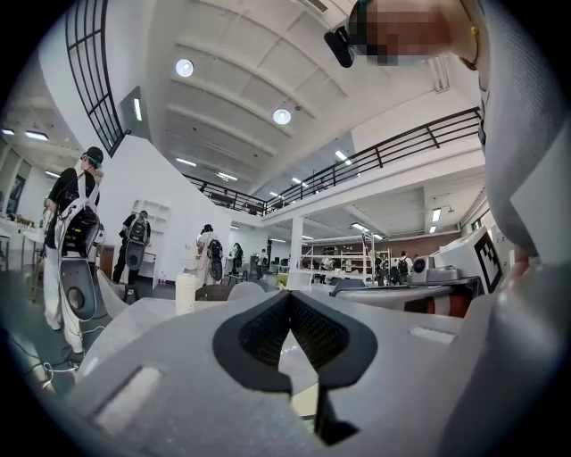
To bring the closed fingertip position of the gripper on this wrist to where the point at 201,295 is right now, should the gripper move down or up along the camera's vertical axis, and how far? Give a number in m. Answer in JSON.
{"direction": "down", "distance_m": 0.630}

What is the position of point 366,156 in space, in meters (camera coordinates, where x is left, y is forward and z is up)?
(-1.939, 2.856, 1.670)

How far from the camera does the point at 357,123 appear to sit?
10.174ft

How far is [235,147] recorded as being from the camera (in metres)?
5.895

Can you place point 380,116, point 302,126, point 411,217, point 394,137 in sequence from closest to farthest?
point 394,137, point 380,116, point 411,217, point 302,126

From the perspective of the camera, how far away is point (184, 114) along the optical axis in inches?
146.01

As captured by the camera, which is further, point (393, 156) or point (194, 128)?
point (194, 128)

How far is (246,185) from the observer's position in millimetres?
8513

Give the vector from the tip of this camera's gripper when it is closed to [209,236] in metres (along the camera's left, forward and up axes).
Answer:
(1.707, 2.566, -0.226)

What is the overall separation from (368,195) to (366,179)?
13.04 inches

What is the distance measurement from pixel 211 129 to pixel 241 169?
9.495 feet

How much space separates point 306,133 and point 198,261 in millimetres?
5576

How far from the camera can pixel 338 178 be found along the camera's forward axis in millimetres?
3727

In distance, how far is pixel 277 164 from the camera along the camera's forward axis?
595.7 centimetres

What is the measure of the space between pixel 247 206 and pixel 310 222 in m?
2.929

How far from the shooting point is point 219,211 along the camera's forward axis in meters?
3.700

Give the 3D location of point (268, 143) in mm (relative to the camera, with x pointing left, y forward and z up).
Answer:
(927, 5800, 3837)

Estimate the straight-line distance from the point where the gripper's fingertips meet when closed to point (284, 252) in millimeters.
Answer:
7538

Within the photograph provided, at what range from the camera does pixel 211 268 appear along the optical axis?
99.92 inches

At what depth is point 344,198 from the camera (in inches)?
116.19

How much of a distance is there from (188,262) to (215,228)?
120.0cm

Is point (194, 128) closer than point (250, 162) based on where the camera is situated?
Yes

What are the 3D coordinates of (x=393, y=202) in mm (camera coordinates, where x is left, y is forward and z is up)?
(-2836, 3038, 587)

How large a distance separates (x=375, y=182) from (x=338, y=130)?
2.295 metres

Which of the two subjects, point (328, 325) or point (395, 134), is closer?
point (328, 325)

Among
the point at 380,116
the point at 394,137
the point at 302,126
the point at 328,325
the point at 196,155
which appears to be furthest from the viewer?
the point at 196,155

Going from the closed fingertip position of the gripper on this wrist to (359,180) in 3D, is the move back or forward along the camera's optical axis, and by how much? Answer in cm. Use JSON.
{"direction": "forward", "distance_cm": 254.5}
